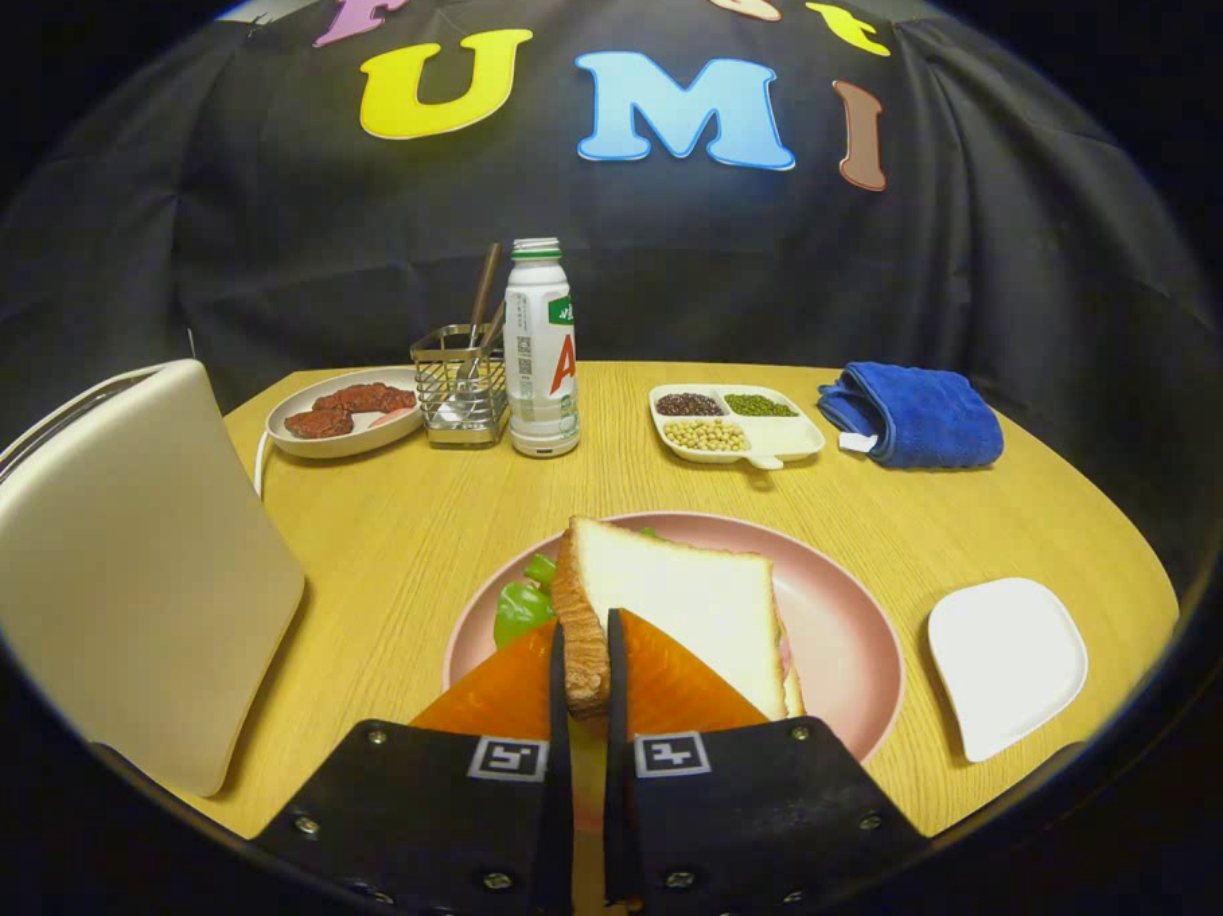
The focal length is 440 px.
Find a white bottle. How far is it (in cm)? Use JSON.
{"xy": [540, 350], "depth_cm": 33.5}
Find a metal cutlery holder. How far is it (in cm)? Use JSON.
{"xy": [459, 385], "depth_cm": 38.5}
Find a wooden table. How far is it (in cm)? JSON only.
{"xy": [392, 513], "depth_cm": 31.1}
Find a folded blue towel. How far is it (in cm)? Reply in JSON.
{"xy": [912, 413], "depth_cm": 34.4}
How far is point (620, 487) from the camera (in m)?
0.348
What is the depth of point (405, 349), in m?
0.696
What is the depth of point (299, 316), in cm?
64.8
